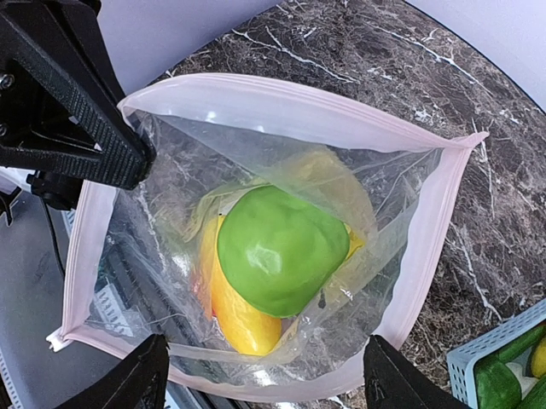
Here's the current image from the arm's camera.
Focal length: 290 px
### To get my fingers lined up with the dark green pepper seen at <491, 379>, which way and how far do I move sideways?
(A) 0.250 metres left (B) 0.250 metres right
(B) 0.250 metres right

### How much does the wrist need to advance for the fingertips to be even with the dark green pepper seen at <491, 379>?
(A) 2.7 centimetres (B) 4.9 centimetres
(B) 4.9 centimetres

